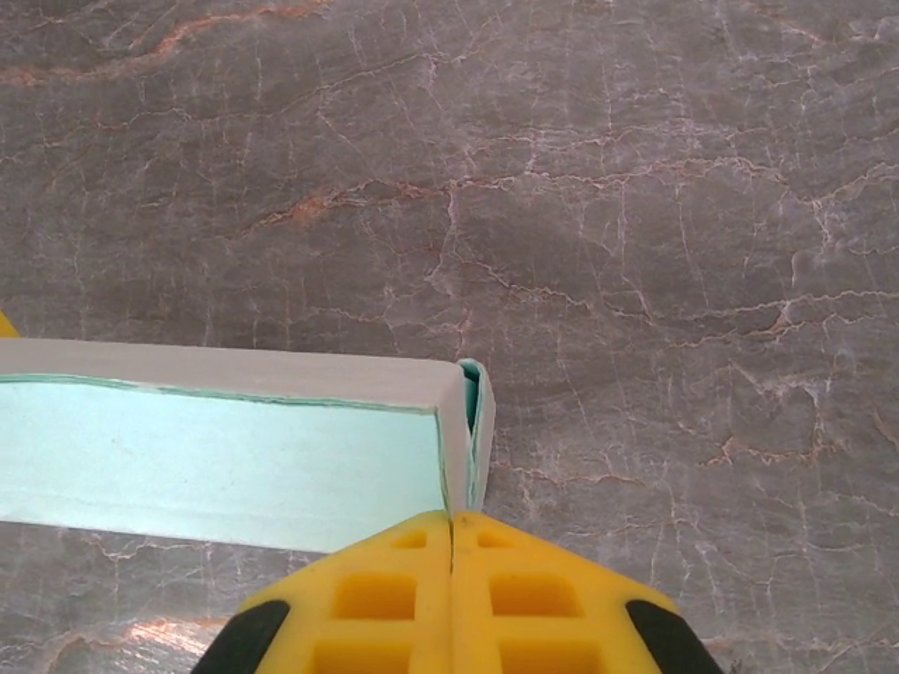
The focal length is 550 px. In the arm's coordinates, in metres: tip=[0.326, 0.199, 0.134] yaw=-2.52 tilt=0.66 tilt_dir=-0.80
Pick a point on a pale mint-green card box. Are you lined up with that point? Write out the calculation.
Pale mint-green card box: pixel (229, 445)
Spot straight below the gripper: (494, 486)
Gap right in the image ≈ -0.046 m
Gap up in the image ≈ 0.016 m
Image right, in the arm's axes = (cos(yaw), sin(yaw)) = (cos(-2.52), sin(-2.52)) = (-0.813, -0.582)
Image up, in the arm's axes = (-sin(yaw), cos(yaw)) = (0.582, -0.813)
Move = gap right × image right + gap up × image up = -0.046 × (-0.813, -0.582) + 0.016 × (0.582, -0.813) = (0.047, 0.014) m
New position = tip + move = (0.326, 0.199) + (0.047, 0.014) = (0.373, 0.213) m
Distance to move = √(0.047² + 0.014²) = 0.049 m
Lined up (within 0.02 m)? 0.049 ≥ 0.02, so no
